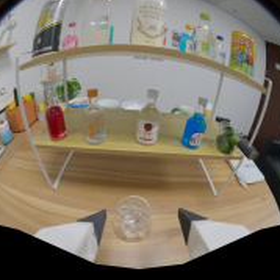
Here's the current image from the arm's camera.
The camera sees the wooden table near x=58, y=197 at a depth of 0.293 m.
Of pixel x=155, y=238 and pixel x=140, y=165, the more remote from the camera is pixel x=140, y=165.
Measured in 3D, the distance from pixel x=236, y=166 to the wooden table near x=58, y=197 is 0.464 m.
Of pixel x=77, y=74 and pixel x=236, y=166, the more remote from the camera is pixel x=77, y=74.
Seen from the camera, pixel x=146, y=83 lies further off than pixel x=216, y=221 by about 1.634 m.
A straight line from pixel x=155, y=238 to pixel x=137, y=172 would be 0.207 m long.
